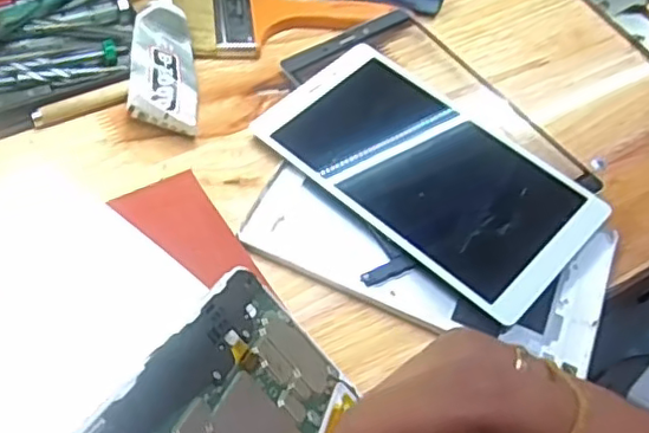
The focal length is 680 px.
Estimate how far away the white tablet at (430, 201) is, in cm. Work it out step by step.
Opposite edges: (306, 81), (564, 269)
Real size ≈ 20.8 cm
Size in pixels = sqrt((564 - 306)^2 + (269 - 81)^2) = 319 px
Depth = focal length * real size / size in pixels = 680 * 20.8 / 319 = 44.3 cm
